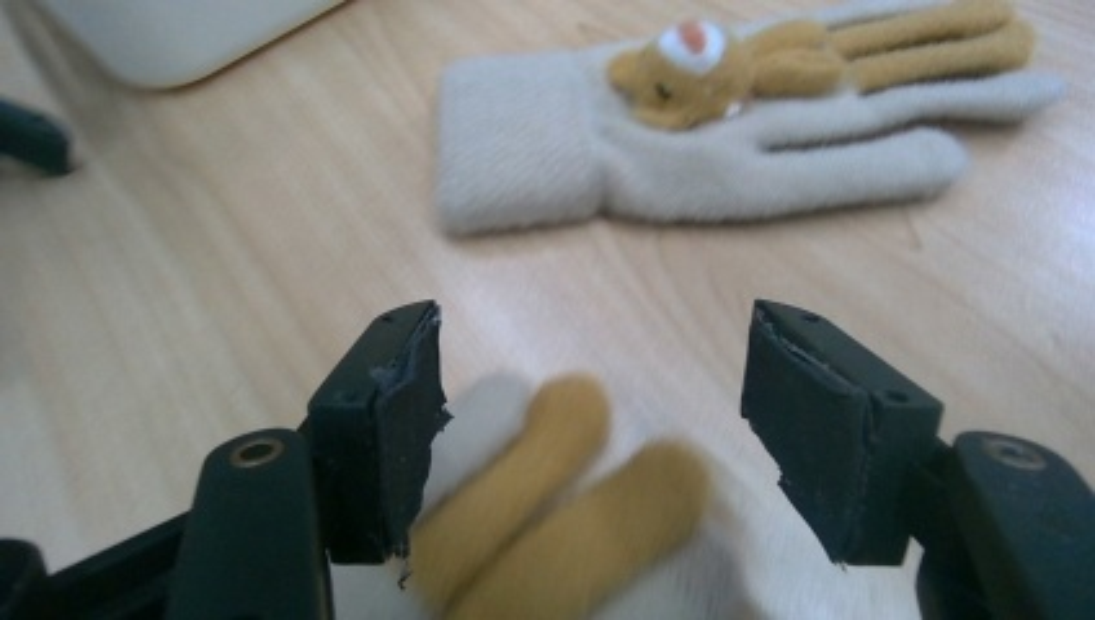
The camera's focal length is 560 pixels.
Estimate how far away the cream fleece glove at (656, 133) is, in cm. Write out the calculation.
Real size ≈ 19.1 cm
Endpoints: (439, 144), (1028, 115)
Apparent size = √((1028 − 439)² + (144 − 115)²) = 590 px
Depth = focal length × real size ÷ apparent size = 560 × 19.1 ÷ 590 = 18.1 cm
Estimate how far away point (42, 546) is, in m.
0.151
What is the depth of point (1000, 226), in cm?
16.5
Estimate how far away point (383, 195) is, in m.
0.200
